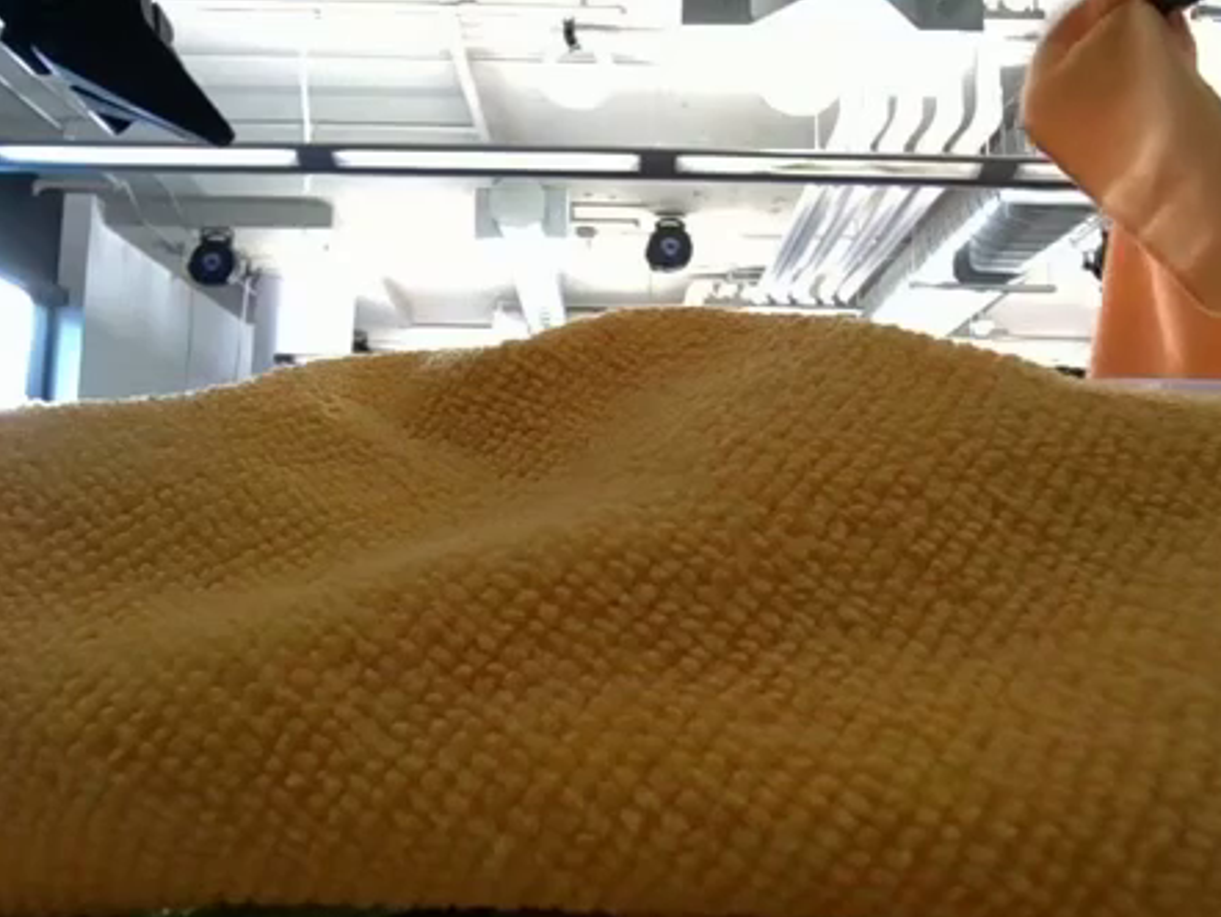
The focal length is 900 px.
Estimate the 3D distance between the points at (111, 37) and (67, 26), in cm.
2.0
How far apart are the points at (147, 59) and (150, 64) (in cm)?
0.3
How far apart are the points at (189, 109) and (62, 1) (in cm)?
6.0
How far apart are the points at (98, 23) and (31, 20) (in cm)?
4.5
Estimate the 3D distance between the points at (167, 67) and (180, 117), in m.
0.021
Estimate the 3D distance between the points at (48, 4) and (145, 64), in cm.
4.0
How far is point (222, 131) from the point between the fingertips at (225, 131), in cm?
0.4
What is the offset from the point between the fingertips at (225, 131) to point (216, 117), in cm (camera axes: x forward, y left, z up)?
-0.6, 0.1, 0.4
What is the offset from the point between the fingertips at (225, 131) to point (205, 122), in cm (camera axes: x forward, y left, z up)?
-0.7, 0.6, 0.1
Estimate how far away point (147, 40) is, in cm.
40.9
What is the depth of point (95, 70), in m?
0.401
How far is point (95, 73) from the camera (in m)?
0.401
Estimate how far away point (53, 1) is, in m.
0.383
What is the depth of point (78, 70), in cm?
40.1
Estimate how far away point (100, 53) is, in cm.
40.2
